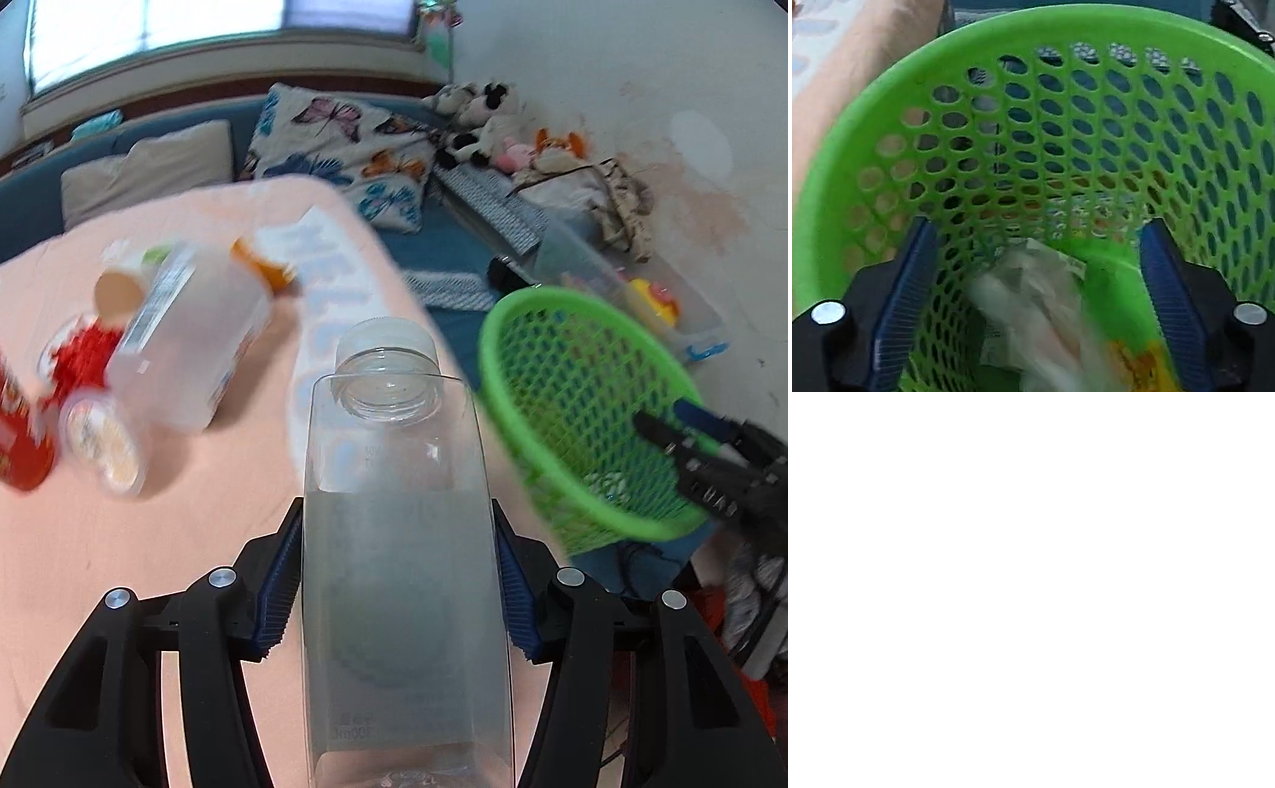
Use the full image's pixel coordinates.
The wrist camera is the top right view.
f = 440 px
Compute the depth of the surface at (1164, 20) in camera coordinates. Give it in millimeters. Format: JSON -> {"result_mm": 243}
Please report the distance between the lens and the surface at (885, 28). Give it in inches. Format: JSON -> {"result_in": 11.1}
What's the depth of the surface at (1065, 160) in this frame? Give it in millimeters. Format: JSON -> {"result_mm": 323}
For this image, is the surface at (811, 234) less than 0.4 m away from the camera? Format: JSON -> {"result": true}
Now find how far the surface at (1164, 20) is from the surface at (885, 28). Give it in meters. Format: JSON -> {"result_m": 0.191}
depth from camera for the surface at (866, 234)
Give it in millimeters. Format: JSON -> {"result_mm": 200}
